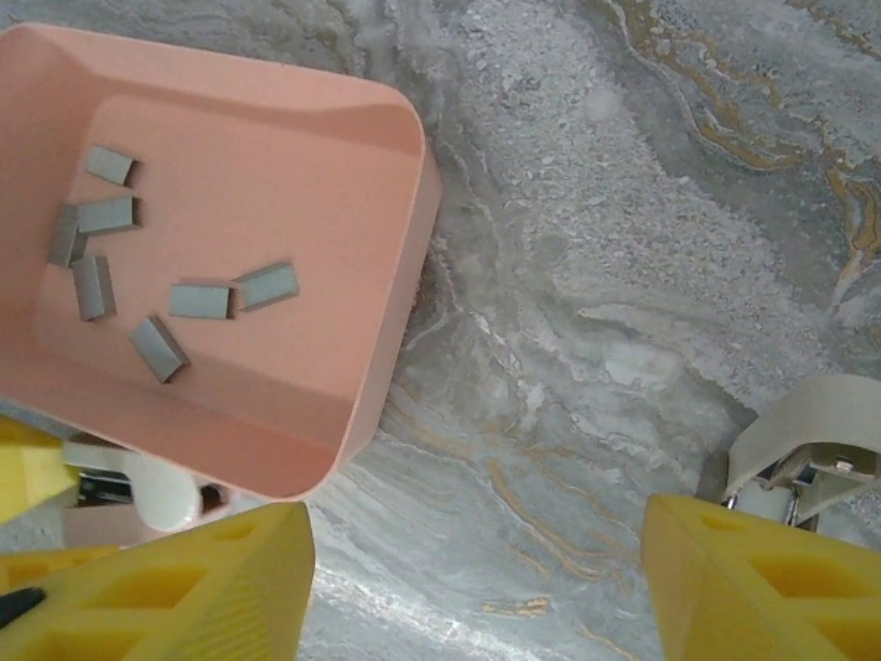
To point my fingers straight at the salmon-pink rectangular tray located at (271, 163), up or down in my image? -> Up in the wrist-cam view.
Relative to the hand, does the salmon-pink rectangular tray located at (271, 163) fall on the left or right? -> From what I can see, left.
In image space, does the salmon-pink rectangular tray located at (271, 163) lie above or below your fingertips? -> In the photo, the salmon-pink rectangular tray located at (271, 163) is above the fingertips.
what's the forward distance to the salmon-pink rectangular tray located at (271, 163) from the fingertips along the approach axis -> The salmon-pink rectangular tray located at (271, 163) is 161 mm ahead.
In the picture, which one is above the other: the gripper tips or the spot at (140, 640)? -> The gripper tips appear above the spot at (140, 640) in the picture.
